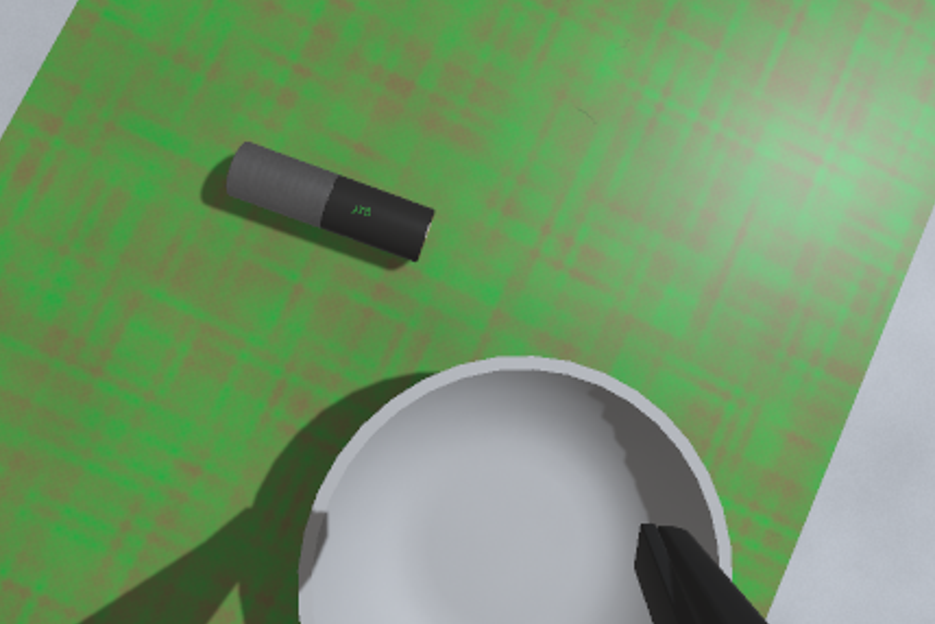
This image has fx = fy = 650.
Check the distance from my fingertips to the bowl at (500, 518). Answer in cm. Format: JSON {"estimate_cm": 9.6}
Are the jaws nearer point (663, 132) or the battery? Format: JSON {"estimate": "battery"}
Please give the horizontal and the vertical move that line up the jaws with point (545, 212). Answer in cm. Format: JSON Count right and up as positive. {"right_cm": 4.9, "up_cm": 1.4}
how far do the fingers have to go forward to get to point (149, 439)
Answer in cm. Format: JSON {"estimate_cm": 7.4}
Tell me the sideways distance I'd have to cover to line up with point (149, 439). Answer in cm. Format: JSON Use signs: + is right. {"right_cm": -5.2}
Along the gripper's pointing direction, would point (545, 212) lie beyond a 6 centimeters advance? Format: JSON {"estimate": true}
